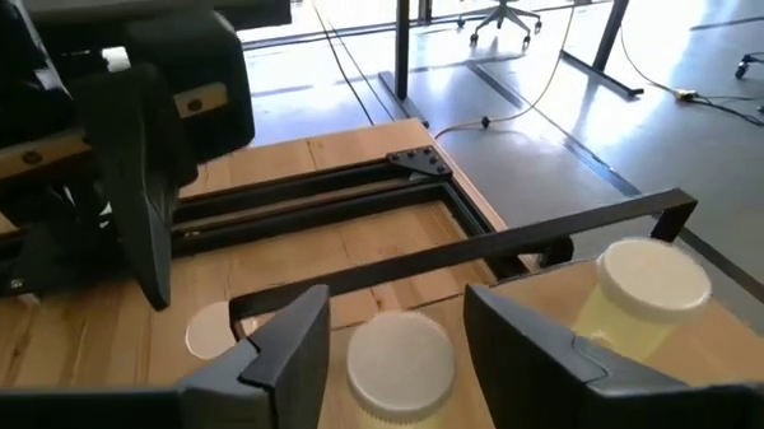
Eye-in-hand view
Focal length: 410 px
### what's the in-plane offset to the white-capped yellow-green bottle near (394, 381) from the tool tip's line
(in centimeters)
left 0.4 cm, down 1.0 cm

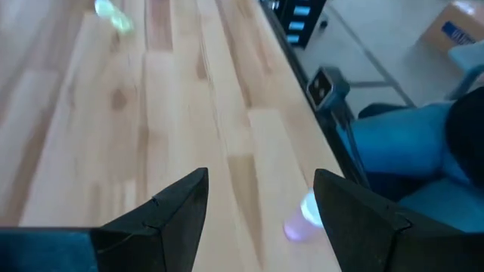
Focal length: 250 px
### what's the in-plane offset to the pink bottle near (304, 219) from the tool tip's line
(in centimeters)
right 3.8 cm, down 7.3 cm

